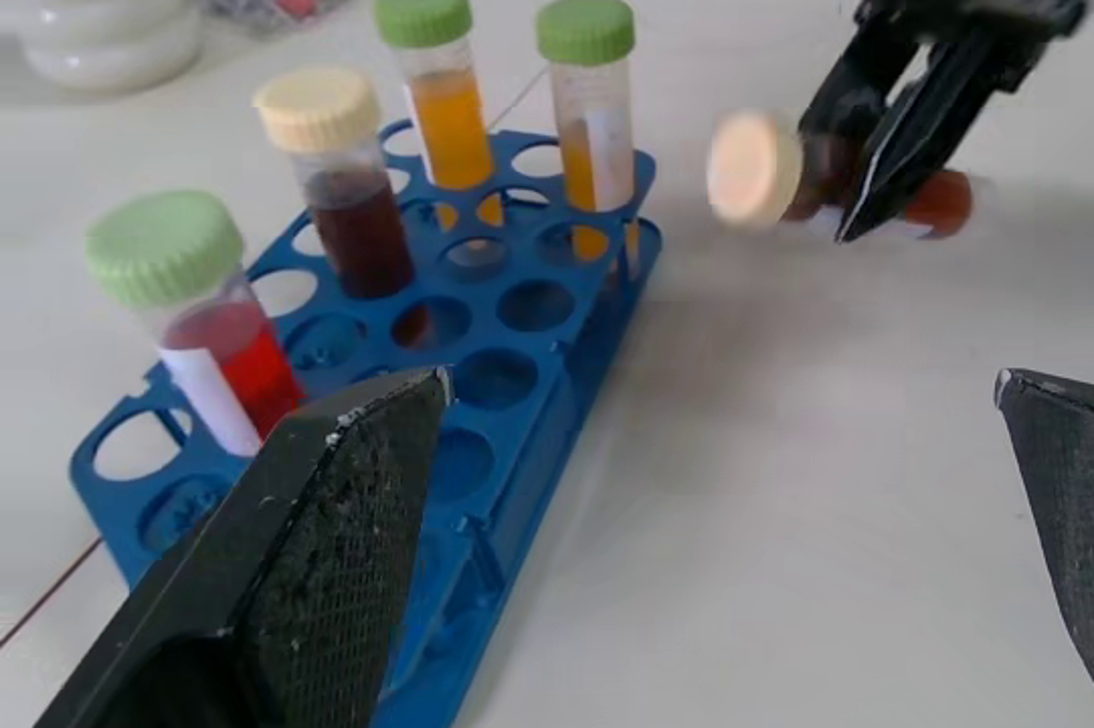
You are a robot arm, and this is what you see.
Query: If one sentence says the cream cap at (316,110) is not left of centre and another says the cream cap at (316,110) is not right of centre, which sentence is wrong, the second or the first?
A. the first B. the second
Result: A
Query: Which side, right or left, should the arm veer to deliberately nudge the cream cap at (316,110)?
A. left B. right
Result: A
